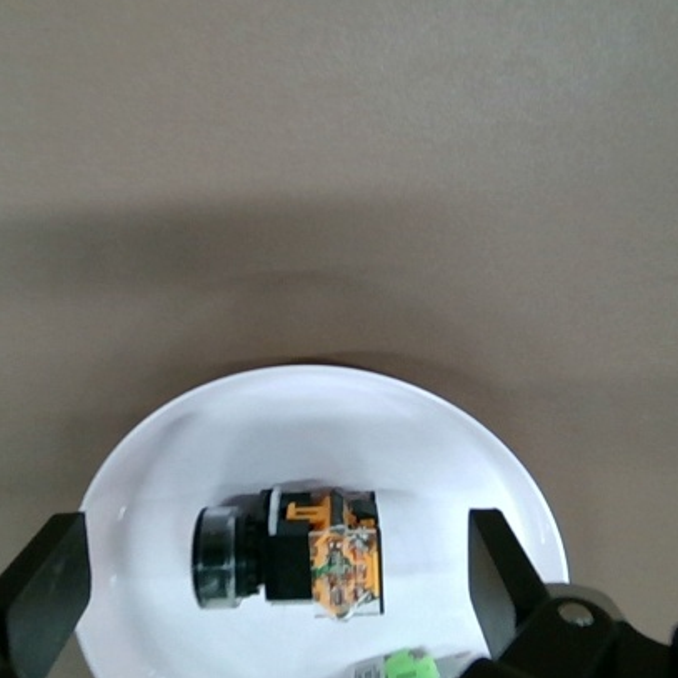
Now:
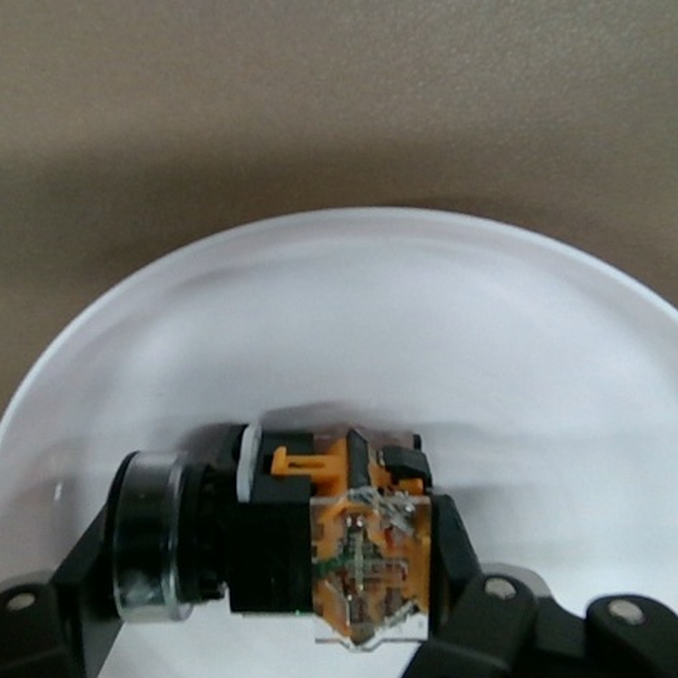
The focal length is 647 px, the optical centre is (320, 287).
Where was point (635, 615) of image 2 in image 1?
on the gripper
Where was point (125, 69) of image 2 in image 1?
[182, 269]
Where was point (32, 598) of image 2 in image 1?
on the gripper
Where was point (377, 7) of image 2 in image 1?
[330, 245]
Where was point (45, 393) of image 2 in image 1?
[123, 459]
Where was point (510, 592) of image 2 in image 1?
on the gripper
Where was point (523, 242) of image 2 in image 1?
[405, 386]
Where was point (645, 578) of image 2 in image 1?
hidden
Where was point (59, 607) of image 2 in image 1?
on the gripper
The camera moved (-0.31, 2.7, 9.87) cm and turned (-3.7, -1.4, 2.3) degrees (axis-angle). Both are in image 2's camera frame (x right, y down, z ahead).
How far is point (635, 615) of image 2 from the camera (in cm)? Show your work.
In image 1: it moves with the camera, so can't triangulate
Depth ≈ 10.0 cm
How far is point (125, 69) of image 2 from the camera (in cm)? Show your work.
In image 1: (182, 269)
Lens distortion: small
Corrected for the turn = (182, 269) rotated by (3.7, 1.4, -2.3) degrees = (197, 232)
Shift in y = 232 − 69 = 163 px
Pixels from centre = 232 − 287 = -55 px
Depth = (focal length × move down − pixels from centre × move ahead) / shift = (647 × 2.7 − (-55) × 9.87) / 163 = (1746.9 − (-542.85)) / 163 = 2289.75 / 163 = 14.0 cm
